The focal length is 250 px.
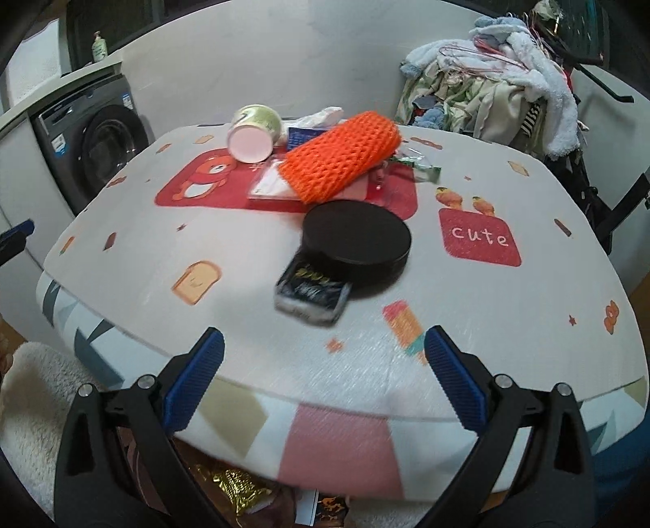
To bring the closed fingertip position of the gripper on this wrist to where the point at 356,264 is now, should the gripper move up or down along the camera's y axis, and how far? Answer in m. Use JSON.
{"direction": "up", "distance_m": 0.034}

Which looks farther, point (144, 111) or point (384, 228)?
point (144, 111)

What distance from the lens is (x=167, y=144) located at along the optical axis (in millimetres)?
474

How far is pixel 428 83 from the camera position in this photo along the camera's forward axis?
2.459ft

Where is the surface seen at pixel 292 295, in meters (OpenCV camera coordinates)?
(-0.024, 0.026, 0.178)

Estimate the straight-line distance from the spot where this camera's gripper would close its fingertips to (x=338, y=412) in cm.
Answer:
6.1

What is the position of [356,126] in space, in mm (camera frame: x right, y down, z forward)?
(31, -136, 226)

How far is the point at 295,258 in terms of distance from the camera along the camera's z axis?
19.9 cm

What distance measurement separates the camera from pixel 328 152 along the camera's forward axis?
22.5 centimetres

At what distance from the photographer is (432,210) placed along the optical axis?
25.6 centimetres

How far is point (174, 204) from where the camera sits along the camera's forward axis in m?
0.299

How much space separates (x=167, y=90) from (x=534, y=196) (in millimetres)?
1451

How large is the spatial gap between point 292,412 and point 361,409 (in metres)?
0.044

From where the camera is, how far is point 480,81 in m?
0.532

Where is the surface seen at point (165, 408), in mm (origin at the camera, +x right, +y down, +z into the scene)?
(-50, 47, 56)

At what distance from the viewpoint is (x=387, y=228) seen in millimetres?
203

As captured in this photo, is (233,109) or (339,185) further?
(233,109)

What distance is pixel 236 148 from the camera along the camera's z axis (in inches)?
13.09

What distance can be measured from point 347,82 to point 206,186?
3.199ft

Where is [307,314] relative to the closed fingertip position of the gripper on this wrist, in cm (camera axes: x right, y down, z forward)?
(-1.4, 0.2, 4.5)

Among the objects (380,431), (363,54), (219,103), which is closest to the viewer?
(380,431)

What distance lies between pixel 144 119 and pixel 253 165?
1204 mm

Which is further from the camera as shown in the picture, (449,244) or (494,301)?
(449,244)

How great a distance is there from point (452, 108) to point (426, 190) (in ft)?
2.034

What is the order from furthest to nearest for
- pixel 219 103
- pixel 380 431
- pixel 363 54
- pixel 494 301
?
pixel 219 103, pixel 363 54, pixel 494 301, pixel 380 431

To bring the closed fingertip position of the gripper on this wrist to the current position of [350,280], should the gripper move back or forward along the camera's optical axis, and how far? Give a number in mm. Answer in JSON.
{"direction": "forward", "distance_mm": 52}

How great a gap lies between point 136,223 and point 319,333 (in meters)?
0.306
